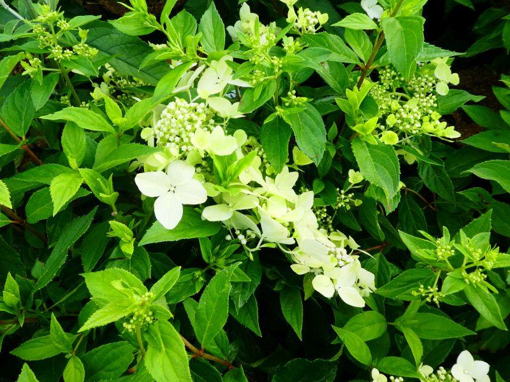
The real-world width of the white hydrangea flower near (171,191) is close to 4.1 cm.
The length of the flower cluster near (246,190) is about 18.2 cm.
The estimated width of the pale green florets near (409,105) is 5.3 cm.
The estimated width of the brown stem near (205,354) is 0.4 cm.
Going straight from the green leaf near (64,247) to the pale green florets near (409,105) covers 27.3 cm.
